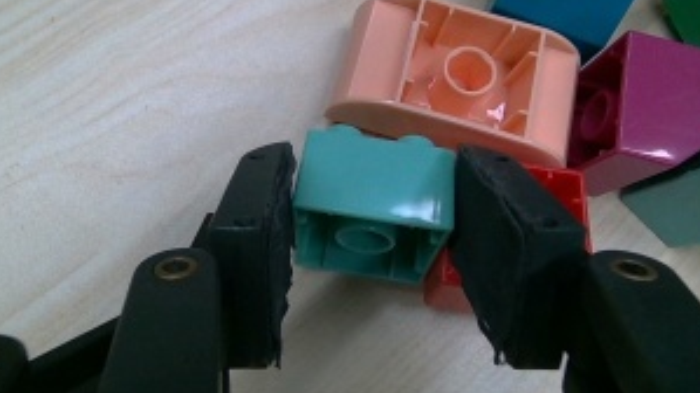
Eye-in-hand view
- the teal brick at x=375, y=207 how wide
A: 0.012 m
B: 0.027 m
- B
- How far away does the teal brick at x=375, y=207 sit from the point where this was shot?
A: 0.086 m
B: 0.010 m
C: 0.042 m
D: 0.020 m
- A
